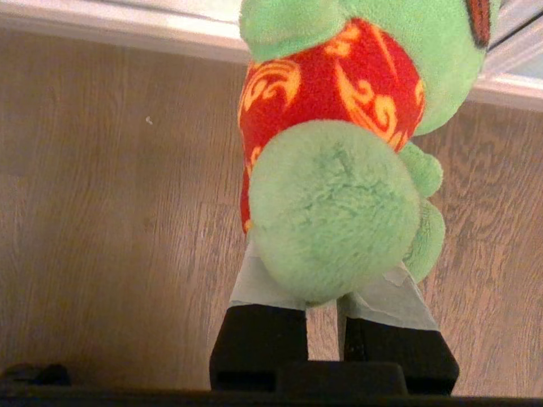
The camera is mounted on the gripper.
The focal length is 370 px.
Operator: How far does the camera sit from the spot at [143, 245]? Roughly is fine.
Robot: Close to 23 inches.
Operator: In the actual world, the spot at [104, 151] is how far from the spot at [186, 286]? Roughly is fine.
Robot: Approximately 10 inches.
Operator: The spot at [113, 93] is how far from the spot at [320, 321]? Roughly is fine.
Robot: Around 19 inches.
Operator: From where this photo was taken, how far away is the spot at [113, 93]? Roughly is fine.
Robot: I'd say 23 inches.
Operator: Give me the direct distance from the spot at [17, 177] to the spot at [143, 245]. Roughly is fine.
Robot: It comes to 9 inches.
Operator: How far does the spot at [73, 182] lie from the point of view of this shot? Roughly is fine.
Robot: About 23 inches.
